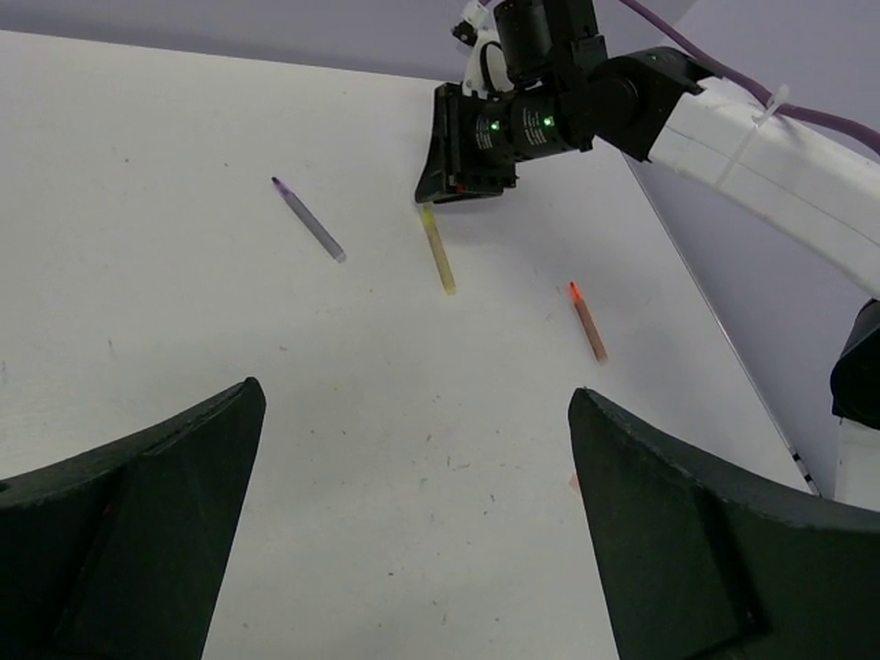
Q: Relative to the hand, does the dark purple pen near (297, 206) fall on the left or right?
A: right B: left
A: B
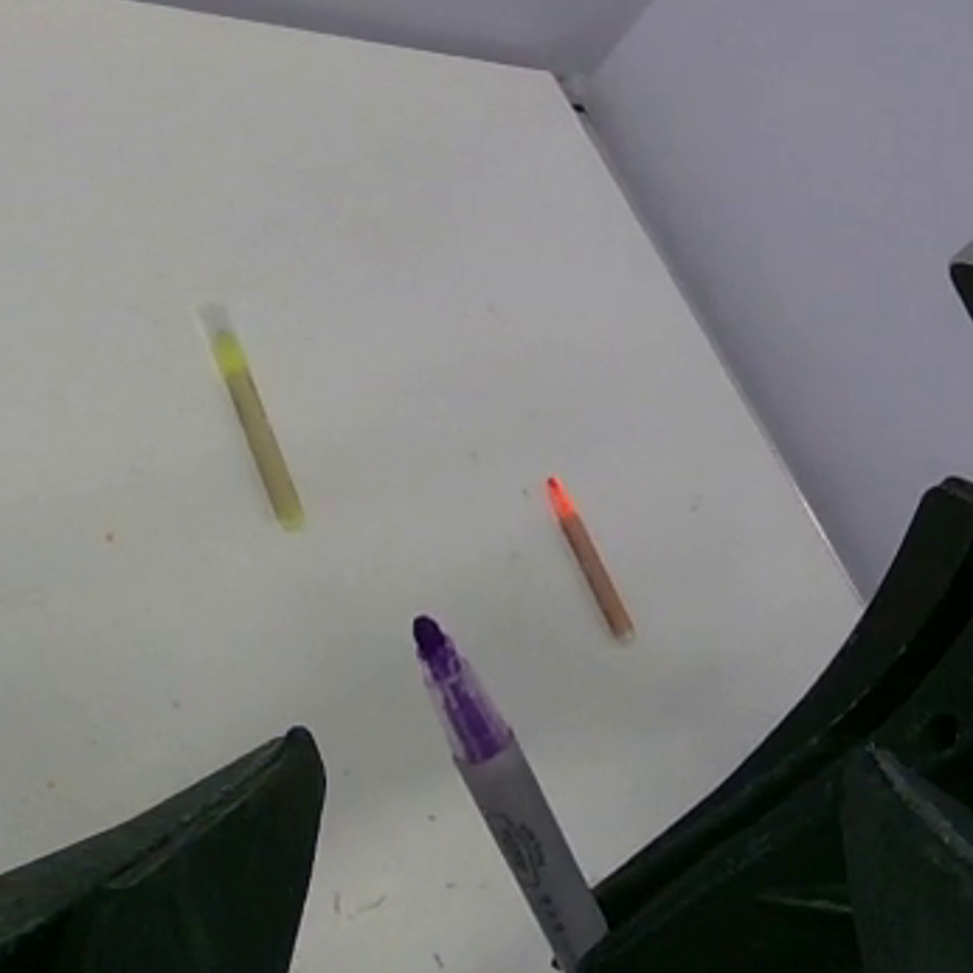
Q: Relative to the hand, does the dark purple pen near (490, 757) fall on the left or right?
A: left B: right
A: A
